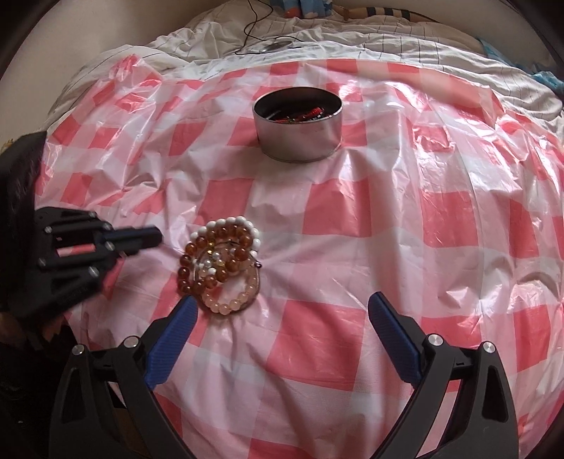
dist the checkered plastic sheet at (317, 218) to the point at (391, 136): 12.0 centimeters
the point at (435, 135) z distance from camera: 18.6 centimeters
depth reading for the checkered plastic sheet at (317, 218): 17.7 centimeters
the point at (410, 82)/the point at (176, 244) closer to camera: the point at (176, 244)
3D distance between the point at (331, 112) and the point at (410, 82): 20.4 centimeters
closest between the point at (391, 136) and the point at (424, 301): the point at (424, 301)
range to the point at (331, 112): 21.2 centimeters
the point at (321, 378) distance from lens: 11.4 centimeters
